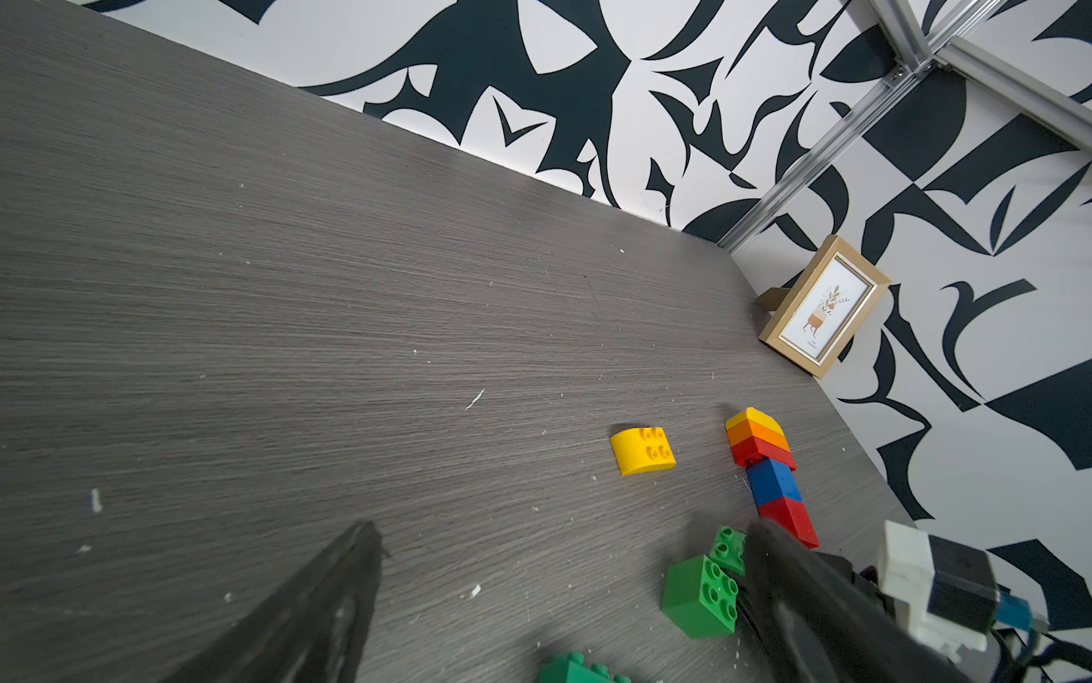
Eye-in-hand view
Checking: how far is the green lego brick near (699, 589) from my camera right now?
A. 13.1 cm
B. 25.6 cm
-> B
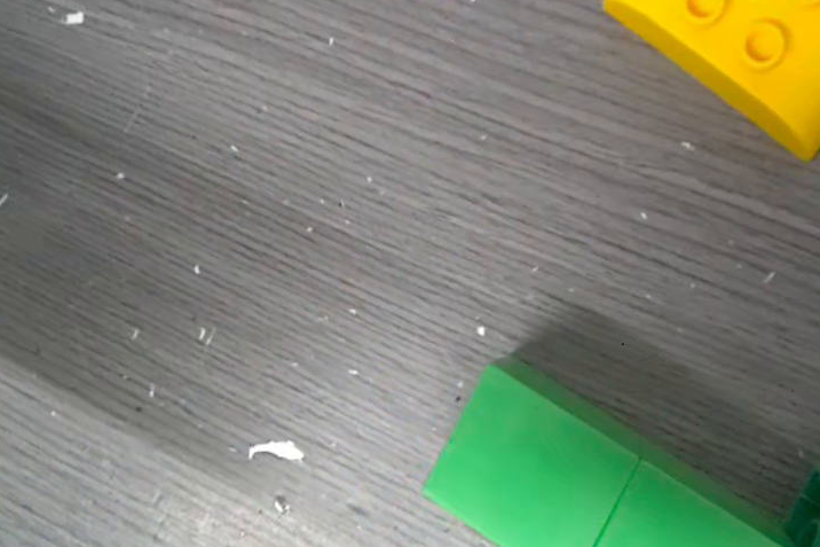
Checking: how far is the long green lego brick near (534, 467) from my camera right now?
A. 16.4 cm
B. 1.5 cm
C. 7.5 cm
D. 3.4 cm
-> A
